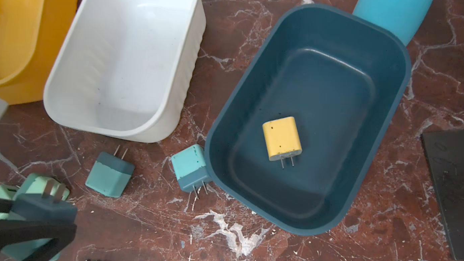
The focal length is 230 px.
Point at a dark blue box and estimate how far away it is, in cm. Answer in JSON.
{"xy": [320, 93], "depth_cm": 31.9}
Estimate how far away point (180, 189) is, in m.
0.31
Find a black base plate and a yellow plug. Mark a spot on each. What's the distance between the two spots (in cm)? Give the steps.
Black base plate: pixel (463, 222), depth ~ 26.7 cm
Yellow plug: pixel (282, 140), depth ~ 27.9 cm
Gap across the image ~ 23.2 cm
Depth gap = 27.9 - 26.7 = 1.2 cm
Distance = sqrt(gap across the image**2 + depth gap**2) = sqrt(23.2**2 + 1.2**2) = 23.2 cm
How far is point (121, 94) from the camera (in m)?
0.34
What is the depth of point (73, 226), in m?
0.20
